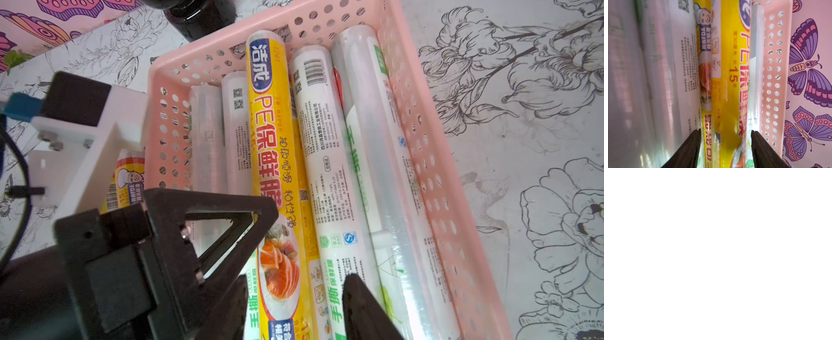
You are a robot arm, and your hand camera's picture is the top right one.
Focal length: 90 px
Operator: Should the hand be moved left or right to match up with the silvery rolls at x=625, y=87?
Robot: left
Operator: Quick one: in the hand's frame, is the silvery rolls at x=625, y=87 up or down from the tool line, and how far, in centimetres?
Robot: up 5.8
